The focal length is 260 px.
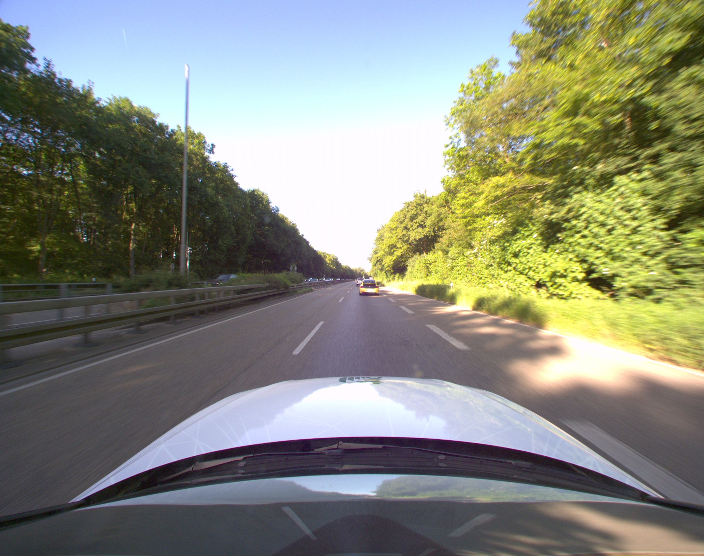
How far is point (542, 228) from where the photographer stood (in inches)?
451

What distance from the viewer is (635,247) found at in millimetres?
8613

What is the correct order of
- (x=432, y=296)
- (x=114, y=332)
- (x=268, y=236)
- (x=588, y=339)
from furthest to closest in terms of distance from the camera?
(x=268, y=236), (x=432, y=296), (x=114, y=332), (x=588, y=339)

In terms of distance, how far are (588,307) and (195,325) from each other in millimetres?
11540

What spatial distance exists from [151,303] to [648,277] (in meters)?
15.5

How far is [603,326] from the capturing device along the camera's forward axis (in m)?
6.37

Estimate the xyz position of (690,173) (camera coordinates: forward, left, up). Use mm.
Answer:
(6368, -8067, 2459)

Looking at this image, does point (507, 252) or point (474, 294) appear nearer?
point (474, 294)

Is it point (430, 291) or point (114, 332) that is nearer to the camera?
point (114, 332)

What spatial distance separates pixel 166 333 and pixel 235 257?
153 feet

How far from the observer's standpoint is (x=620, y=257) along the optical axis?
896 cm

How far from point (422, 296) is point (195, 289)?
17143 millimetres

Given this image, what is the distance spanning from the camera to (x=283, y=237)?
200 feet

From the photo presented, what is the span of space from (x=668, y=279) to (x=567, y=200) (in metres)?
3.99

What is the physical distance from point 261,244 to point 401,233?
35.5 meters

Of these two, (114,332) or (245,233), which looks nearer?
(114,332)

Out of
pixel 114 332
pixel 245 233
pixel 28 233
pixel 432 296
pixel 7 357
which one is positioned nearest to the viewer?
pixel 7 357

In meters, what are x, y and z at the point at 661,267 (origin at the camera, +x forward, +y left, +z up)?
(8.34, -9.66, 0.28)

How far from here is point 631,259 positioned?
346 inches

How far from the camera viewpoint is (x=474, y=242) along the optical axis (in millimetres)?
23648

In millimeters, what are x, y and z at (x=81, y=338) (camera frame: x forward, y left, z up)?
(6323, 6607, -1477)

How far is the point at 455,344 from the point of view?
594 centimetres

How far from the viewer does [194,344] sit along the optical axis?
615cm
